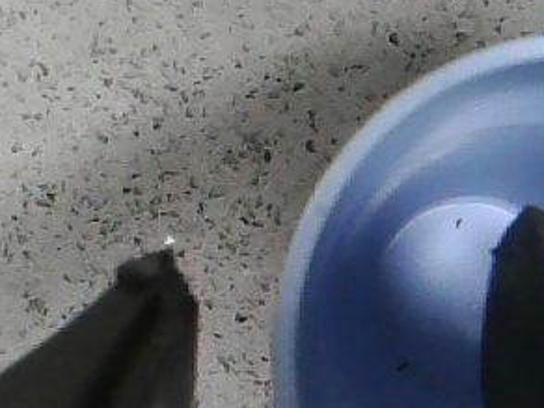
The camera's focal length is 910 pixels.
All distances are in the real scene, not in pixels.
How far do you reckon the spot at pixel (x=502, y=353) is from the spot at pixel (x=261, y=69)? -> ~12.1 cm.
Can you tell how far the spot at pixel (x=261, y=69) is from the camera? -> ~22.1 cm.
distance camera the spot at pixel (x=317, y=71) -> ~22.0 cm.
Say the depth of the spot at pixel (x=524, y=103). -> ~12.9 cm.
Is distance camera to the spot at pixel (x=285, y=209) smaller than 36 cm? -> Yep.
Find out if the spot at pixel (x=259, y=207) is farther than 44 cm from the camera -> Nope.
